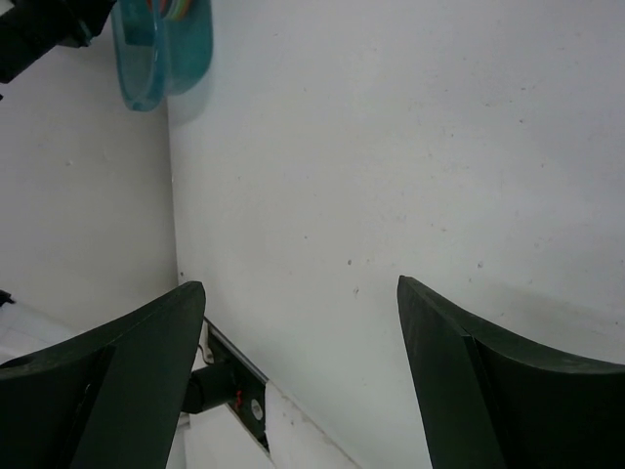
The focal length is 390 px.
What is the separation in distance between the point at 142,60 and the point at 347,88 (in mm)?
491

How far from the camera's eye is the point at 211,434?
0.758 meters

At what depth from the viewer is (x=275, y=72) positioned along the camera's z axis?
411mm

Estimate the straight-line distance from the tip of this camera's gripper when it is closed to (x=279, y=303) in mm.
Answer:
326

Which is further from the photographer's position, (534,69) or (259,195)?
(259,195)

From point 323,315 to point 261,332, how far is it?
0.510 ft

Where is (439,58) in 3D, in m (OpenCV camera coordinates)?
(0.082, -0.117, 0.251)

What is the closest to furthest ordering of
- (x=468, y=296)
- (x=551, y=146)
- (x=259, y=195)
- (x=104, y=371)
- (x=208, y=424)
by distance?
(x=104, y=371)
(x=551, y=146)
(x=468, y=296)
(x=259, y=195)
(x=208, y=424)

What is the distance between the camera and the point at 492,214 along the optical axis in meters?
0.235

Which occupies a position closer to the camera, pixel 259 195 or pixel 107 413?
pixel 107 413

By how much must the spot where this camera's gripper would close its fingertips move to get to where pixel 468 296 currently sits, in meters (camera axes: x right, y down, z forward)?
(0.107, 0.020, 0.106)

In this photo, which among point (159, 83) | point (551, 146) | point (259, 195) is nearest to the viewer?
point (551, 146)

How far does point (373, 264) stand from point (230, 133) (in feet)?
0.985

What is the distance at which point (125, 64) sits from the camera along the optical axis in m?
0.636

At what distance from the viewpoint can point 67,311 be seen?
722 mm

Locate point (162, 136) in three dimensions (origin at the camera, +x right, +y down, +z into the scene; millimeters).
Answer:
(-302, -201, 765)

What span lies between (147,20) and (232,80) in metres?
0.287

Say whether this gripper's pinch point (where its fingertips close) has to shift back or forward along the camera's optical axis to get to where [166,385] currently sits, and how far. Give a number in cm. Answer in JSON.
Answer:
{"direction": "back", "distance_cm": 3.9}

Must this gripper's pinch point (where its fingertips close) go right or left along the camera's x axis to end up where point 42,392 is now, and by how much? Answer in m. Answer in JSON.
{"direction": "left", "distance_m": 0.038}

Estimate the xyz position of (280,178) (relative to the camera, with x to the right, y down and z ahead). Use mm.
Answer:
(-37, -66, 430)

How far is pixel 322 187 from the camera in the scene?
1.213ft

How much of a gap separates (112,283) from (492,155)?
74.7cm

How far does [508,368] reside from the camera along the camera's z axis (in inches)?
2.56

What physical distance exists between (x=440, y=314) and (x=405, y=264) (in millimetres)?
198

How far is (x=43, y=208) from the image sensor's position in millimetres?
672

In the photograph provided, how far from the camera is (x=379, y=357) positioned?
1.097ft
